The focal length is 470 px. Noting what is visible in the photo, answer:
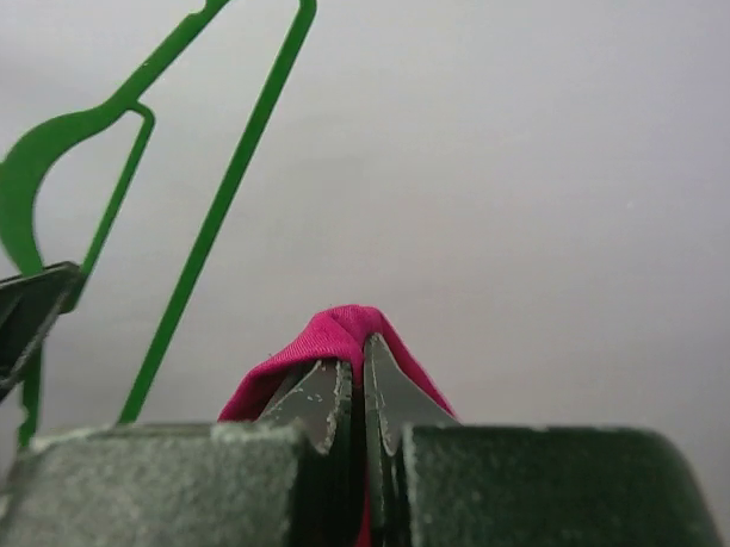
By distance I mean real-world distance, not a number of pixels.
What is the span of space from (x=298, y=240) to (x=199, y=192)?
4.59 inches

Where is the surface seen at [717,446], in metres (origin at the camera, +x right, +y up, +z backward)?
(0.515, -0.253, -0.671)

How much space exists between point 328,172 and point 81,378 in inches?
14.42

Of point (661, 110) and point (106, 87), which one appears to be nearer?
point (106, 87)

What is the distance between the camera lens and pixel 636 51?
20.81 inches

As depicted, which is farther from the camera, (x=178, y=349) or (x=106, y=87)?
(x=178, y=349)

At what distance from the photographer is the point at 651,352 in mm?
620

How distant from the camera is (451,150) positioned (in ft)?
1.727

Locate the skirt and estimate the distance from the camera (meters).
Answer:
[338,328], 0.128 meters

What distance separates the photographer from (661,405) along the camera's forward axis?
25.27 inches

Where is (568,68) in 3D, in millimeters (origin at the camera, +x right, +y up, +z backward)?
(228, 230, -524)

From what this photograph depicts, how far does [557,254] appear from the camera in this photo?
1.871 ft

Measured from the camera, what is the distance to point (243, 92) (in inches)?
19.03

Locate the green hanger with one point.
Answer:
[214, 221]

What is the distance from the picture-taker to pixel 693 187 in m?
0.573

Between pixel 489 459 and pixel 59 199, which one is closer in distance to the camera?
pixel 489 459

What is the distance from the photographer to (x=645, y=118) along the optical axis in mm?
547

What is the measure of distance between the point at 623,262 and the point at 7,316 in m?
0.625

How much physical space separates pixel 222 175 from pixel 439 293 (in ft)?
0.922
